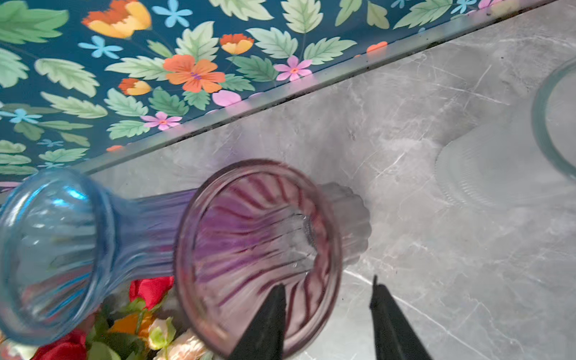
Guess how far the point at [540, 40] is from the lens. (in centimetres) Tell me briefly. Along the camera's viewing axis, the point at [540, 40] is 25.4 cm out.
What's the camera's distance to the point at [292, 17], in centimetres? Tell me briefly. The depth of the point at [292, 17] is 27.5 cm.
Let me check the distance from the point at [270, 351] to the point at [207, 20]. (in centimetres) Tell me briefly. Straight-line distance, the point at [270, 351] to the point at [207, 20]: 29.6 cm.
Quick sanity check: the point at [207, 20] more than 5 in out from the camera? yes
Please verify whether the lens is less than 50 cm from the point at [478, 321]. yes
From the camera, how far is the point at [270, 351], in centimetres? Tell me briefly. Looking through the camera, the point at [270, 351] is about 7.7 cm away.
